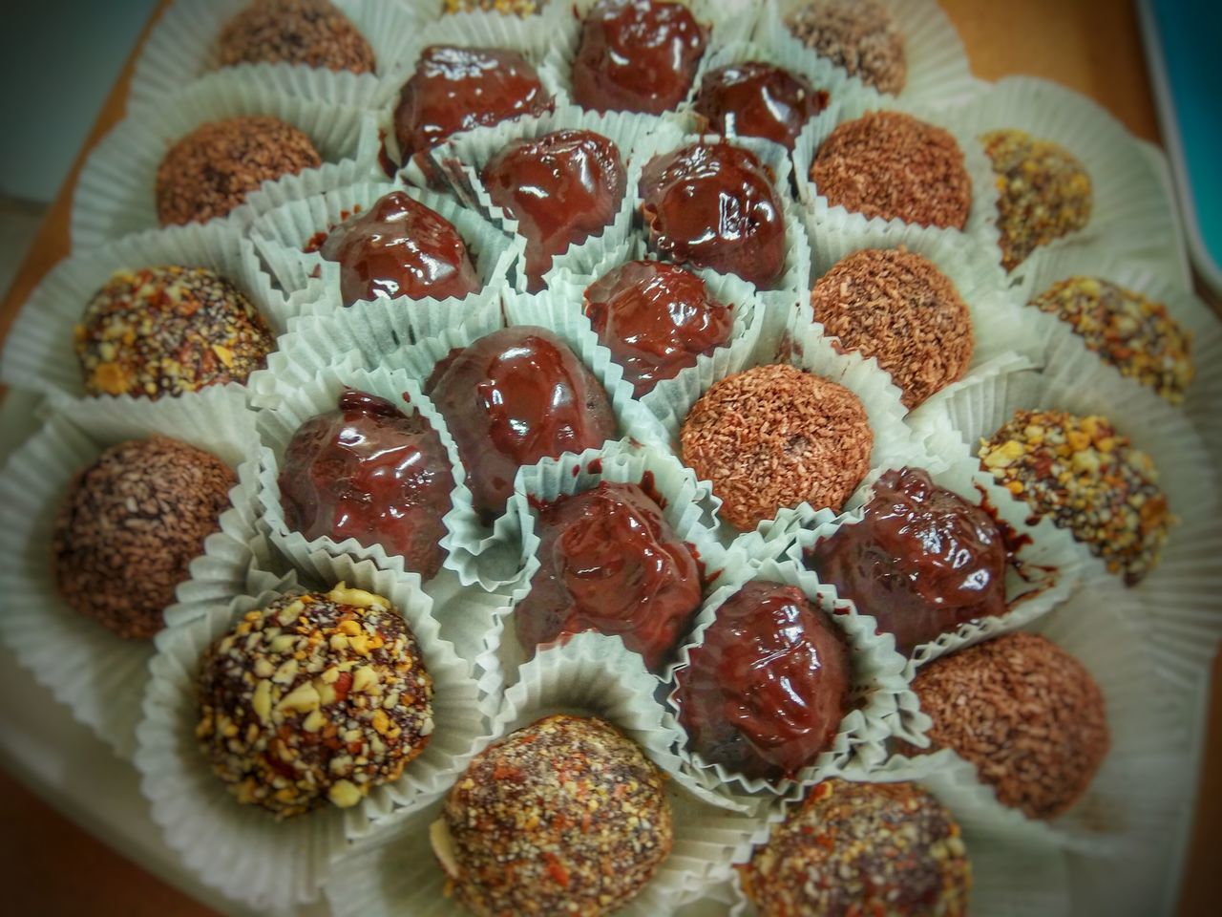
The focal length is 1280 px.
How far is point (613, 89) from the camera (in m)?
0.23
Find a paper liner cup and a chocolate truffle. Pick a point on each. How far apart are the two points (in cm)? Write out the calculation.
Paper liner cup: at (187, 110), depth ≈ 22.4 cm
Chocolate truffle: at (313, 701), depth ≈ 16.4 cm
Offset across the image ≈ 9.9 cm
Depth offset = 22.4 - 16.4 = 6.0 cm
Distance = sqrt(offset across the image^2 + depth offset^2) = sqrt(9.9^2 + 6.0^2) = 11.6 cm
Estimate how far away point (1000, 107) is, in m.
0.24
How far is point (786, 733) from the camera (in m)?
0.17
